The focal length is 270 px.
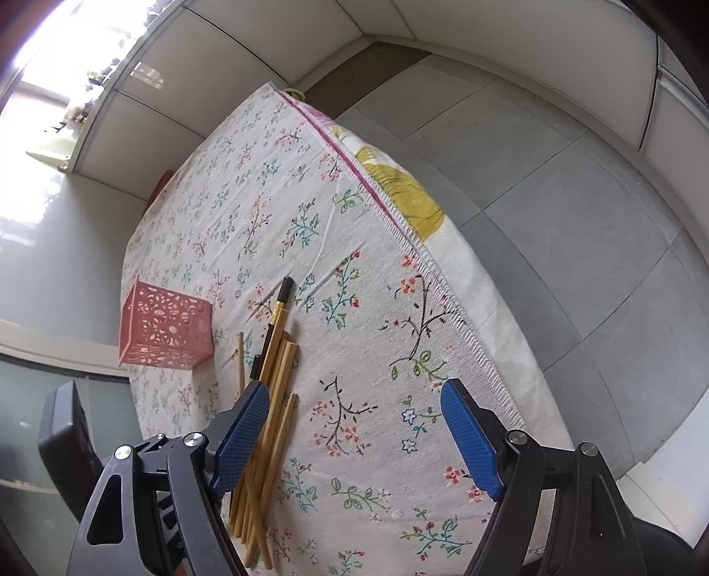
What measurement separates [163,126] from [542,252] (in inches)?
49.84

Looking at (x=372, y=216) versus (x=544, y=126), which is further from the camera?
(x=544, y=126)

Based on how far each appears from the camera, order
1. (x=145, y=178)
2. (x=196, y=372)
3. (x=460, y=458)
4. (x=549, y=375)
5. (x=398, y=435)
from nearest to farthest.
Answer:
(x=460, y=458) → (x=398, y=435) → (x=196, y=372) → (x=549, y=375) → (x=145, y=178)

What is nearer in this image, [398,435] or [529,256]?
[398,435]

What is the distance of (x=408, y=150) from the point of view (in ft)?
1.813

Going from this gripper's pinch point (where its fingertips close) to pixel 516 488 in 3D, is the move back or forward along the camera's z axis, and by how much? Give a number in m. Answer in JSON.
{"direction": "back", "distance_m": 0.080}

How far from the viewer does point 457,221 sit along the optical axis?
467 mm

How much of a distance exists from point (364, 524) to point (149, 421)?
1.465 ft

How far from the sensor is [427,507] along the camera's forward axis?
123 mm

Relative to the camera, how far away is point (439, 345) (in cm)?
14.0

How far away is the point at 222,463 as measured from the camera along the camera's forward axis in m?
0.065

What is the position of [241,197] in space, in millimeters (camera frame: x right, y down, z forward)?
(-143, -142, 298)

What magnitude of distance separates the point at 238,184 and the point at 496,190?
0.446 m

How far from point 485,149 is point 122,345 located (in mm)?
694

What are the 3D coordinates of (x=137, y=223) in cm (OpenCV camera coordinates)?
(-88.5, -35.7, 79.6)

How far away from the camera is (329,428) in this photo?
0.170 m

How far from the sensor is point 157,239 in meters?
0.478

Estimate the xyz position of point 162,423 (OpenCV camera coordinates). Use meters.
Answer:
(-0.310, 0.178, 0.328)

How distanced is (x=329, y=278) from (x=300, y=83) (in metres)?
1.132

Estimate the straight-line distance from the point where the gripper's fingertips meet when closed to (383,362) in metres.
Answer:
0.034

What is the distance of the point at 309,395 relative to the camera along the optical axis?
18.4cm

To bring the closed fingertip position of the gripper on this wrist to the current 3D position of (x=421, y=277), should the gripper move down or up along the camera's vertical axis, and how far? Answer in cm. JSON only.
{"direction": "up", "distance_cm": 5.6}

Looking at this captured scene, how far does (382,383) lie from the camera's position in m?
0.156

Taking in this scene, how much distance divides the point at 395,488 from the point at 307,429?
0.245 feet

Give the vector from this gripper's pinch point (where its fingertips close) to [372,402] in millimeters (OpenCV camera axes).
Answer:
(8, 18, 28)

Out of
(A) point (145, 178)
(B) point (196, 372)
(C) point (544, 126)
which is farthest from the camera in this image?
(A) point (145, 178)

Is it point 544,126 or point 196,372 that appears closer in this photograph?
point 196,372
